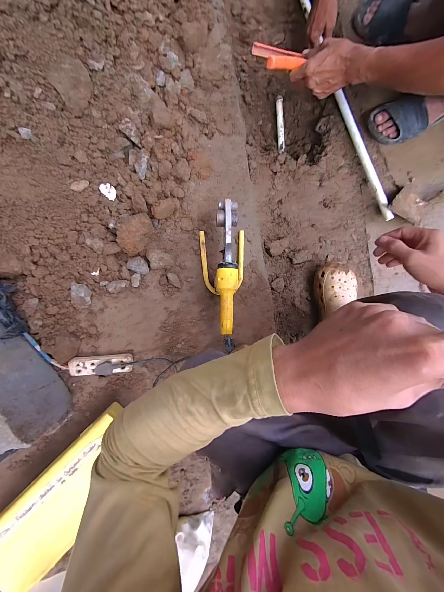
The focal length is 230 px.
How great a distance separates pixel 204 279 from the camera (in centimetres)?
62.1

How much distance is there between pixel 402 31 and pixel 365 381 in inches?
36.39

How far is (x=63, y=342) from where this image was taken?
21.24 inches

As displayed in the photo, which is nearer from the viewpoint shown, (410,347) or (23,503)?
(410,347)

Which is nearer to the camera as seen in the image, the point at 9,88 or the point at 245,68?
the point at 9,88

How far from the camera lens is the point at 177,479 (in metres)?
0.634

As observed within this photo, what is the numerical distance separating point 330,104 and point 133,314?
82.6 cm

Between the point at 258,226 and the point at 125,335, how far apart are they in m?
0.463

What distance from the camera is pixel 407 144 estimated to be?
2.100ft

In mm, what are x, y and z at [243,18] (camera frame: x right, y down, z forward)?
(69, -909, 749)

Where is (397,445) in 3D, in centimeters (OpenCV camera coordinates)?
(23.1, 19.7, 30.1)

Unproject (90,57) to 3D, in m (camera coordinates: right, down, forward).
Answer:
(-0.260, -0.471, 0.451)

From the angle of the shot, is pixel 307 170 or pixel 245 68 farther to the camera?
pixel 245 68

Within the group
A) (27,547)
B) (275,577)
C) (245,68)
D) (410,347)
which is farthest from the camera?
(245,68)

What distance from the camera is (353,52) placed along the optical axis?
1.325 feet

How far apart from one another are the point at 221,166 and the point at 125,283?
15.80 inches

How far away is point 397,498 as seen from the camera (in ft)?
0.750

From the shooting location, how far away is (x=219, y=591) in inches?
7.28

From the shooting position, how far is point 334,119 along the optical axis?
2.180ft

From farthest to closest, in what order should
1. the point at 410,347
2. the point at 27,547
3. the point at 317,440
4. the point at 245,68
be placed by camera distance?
the point at 245,68, the point at 27,547, the point at 317,440, the point at 410,347

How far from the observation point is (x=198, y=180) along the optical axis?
61.4cm

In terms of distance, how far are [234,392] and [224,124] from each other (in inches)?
26.63

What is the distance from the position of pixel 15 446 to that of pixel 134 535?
347 millimetres
